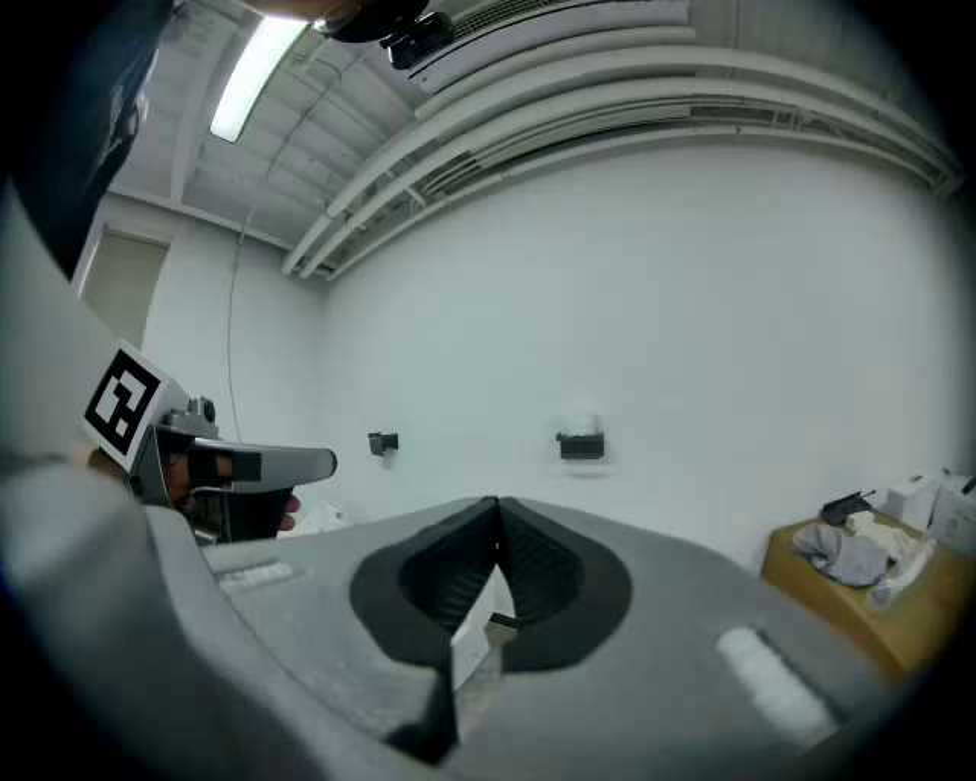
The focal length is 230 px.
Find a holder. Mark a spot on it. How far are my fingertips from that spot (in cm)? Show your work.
Where the fingertips would meet: at (475, 494), depth ≈ 10.7 cm
Holder: at (580, 447), depth ≈ 82.0 cm
Ahead = object depth - fingertip depth = 82.0 - 10.7 = 71.3 cm
Right of the fingertips ≈ 34.7 cm
Down from the fingertips ≈ 17.9 cm
Distance = √(ahead² + right² + down²) = √(71.3² + 34.7² + 17.9²) = 81.3 cm
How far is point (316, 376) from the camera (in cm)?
191.3
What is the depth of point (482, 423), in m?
1.065
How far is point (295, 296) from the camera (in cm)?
181.0
